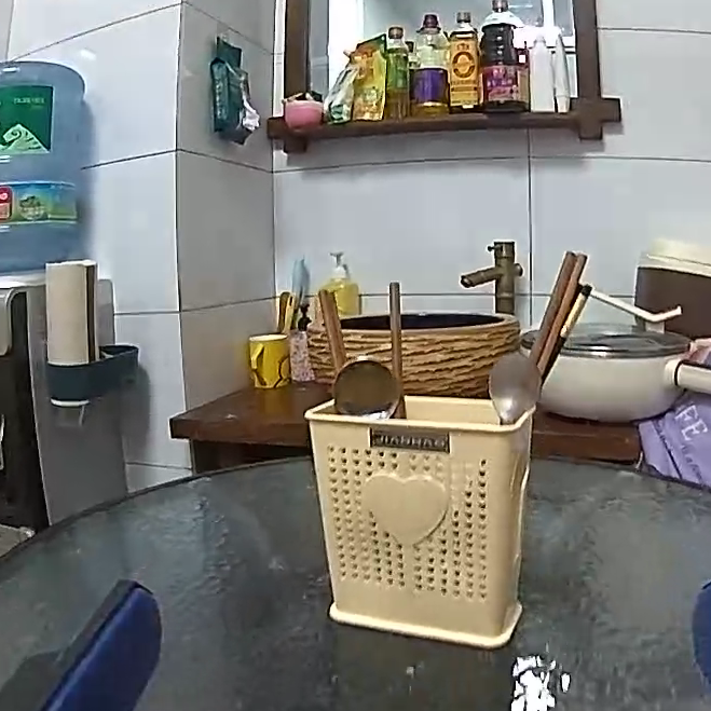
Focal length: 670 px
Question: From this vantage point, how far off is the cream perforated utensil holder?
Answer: 42.5 cm

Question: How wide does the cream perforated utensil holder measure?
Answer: 13.7 cm

